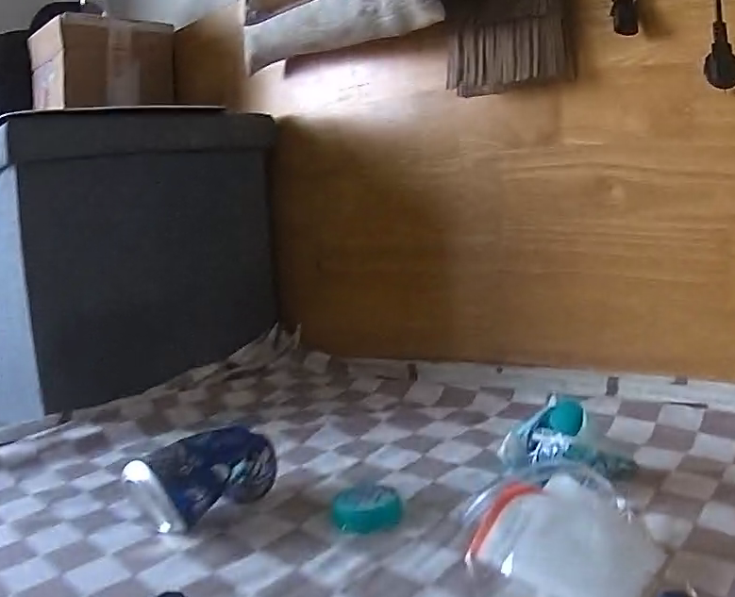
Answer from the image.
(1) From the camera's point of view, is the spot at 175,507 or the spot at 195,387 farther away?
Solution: The spot at 195,387.
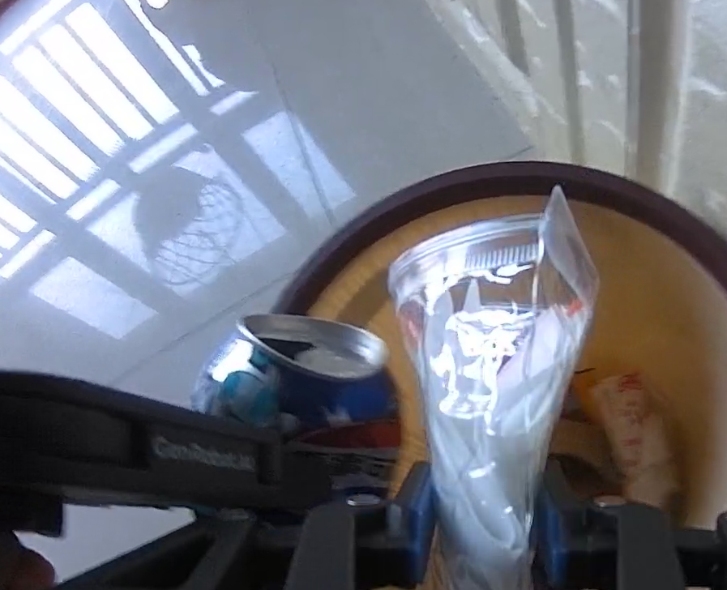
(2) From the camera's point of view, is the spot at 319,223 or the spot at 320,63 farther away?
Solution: The spot at 320,63.
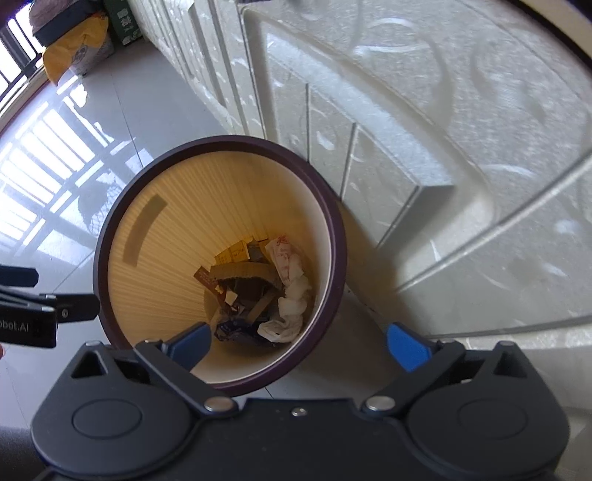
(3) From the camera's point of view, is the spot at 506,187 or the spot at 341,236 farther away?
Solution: The spot at 341,236.
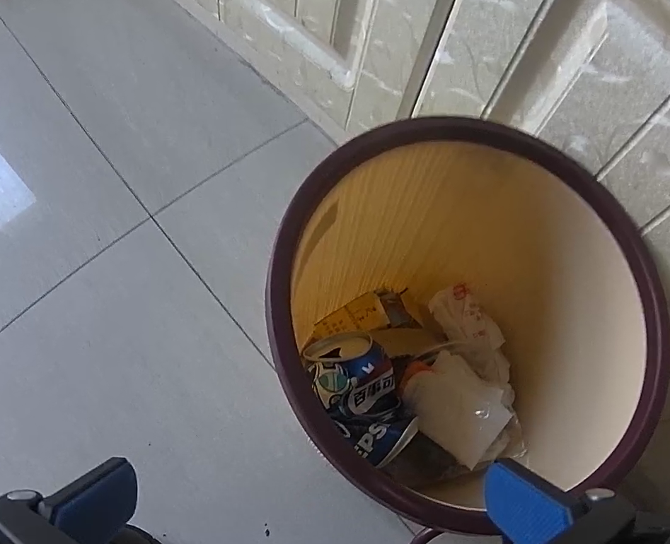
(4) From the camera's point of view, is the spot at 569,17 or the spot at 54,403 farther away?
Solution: The spot at 54,403.
